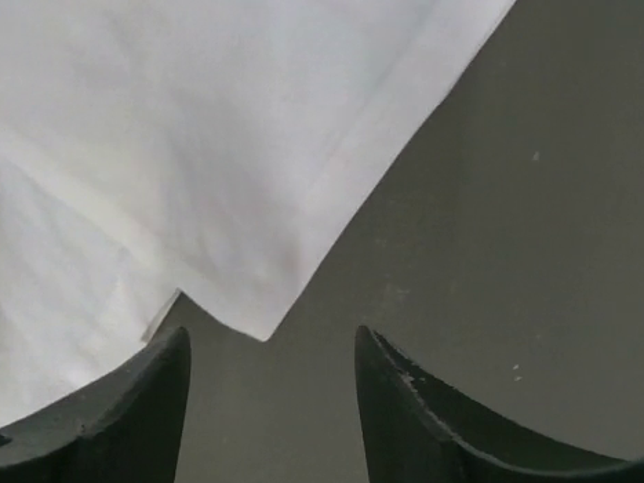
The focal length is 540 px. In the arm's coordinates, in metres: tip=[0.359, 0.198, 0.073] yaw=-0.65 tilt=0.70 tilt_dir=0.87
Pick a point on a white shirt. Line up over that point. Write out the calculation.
White shirt: pixel (122, 109)
Where the gripper would land: (266, 293)
Offset right in the picture ≈ -0.050 m
Offset up in the picture ≈ 0.065 m
Picture right, in the arm's axes = (cos(yaw), sin(yaw)) = (cos(-0.65), sin(-0.65)) = (0.796, -0.605)
Picture up, in the arm's axes = (-sin(yaw), cos(yaw)) = (0.605, 0.796)
Move = offset right · picture right + offset up · picture up = -0.050 · (0.796, -0.605) + 0.065 · (0.605, 0.796) = (0.000, 0.082) m
Target = tip + move = (0.359, 0.198) + (0.000, 0.082) = (0.359, 0.280) m
Length of the move = √(0.000² + 0.082²) = 0.082 m
Lined up before the move (within 0.02 m)? 0.082 ≥ 0.02, so no
